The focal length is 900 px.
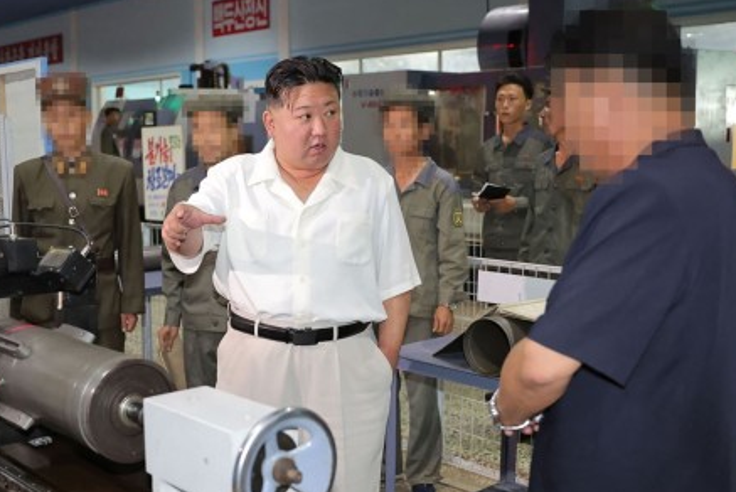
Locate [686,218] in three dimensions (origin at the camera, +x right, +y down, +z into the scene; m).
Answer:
(0.43, -0.04, 1.27)

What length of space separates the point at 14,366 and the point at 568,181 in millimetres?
2899

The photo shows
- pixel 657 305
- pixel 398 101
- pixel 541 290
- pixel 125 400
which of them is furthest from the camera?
pixel 398 101

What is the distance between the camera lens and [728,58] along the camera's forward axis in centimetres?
349

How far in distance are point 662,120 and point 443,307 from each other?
2.11 metres

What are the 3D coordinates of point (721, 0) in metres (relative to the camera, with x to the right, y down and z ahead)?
(1.93, -1.33, 5.20)

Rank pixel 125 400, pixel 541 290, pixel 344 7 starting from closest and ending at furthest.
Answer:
pixel 125 400, pixel 541 290, pixel 344 7

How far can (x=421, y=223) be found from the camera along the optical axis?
347 centimetres

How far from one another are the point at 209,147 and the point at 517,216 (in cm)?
158

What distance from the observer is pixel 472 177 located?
4811mm

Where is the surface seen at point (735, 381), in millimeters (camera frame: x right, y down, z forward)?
(526, 196, 1329)

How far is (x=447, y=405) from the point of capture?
4.10 m

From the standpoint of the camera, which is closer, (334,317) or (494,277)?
(334,317)

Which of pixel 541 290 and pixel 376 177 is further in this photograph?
pixel 541 290

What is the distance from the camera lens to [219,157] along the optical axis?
3.41m

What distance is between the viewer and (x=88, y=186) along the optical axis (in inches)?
132

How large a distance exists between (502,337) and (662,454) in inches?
50.6

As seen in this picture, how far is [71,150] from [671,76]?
8.15ft

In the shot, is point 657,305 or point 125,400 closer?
point 657,305

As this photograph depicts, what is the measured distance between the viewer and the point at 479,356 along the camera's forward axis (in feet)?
8.52

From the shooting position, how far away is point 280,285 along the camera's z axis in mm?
2048

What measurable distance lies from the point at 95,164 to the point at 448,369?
1.63m

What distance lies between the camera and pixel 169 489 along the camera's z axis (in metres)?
1.23
